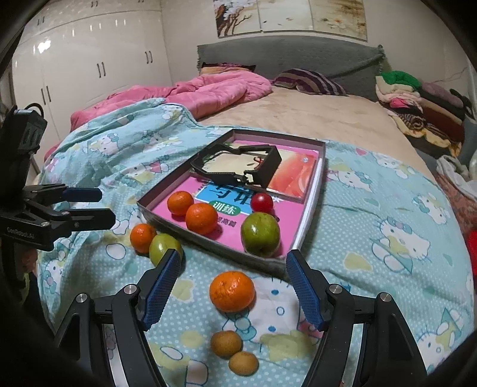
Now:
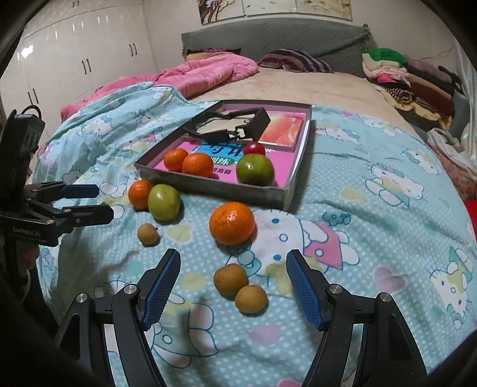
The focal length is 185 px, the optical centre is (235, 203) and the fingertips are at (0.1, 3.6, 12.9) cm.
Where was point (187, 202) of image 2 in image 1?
[190, 255]
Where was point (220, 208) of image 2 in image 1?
[221, 276]
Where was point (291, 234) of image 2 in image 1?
[288, 308]
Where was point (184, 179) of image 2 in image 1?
[187, 233]
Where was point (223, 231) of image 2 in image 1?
[222, 302]
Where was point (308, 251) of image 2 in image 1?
[302, 326]
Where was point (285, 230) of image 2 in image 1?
[282, 303]
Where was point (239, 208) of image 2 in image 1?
[239, 281]
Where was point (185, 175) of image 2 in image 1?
[188, 231]
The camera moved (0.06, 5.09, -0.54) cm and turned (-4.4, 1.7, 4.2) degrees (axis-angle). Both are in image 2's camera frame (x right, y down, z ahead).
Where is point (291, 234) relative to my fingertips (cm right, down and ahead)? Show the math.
Same point in image 1: (288, 308)
Lens distortion: too large to triangulate
Estimated depth ≈ 15.2 cm
Right of the camera ≈ 4.8 cm
Down from the camera ≈ 2.6 cm
From the fingertips = (right, down, depth) - fingertips = (4.8, 2.6, 15.2) - (0.1, 3.6, 12.9) = (4.7, -1.0, 2.3) cm
Between the fingers? no
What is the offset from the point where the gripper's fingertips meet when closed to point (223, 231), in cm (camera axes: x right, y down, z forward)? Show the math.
Same point in image 1: (222, 302)
Lens distortion: too large to triangulate
Estimated depth ≈ 15.2 cm
Right of the camera = (x - centre x) × depth / focal length = (223 - 235) × 15.2 / 185 = -1.0 cm
Down from the camera = (y - centre y) × depth / focal length = (231 - 203) × 15.2 / 185 = 2.3 cm
From the fingertips = (right, down, depth) - fingertips = (-1.0, 2.3, 15.2) - (0.1, 3.6, 12.9) = (-1.1, -1.3, 2.3) cm
Between the fingers? no
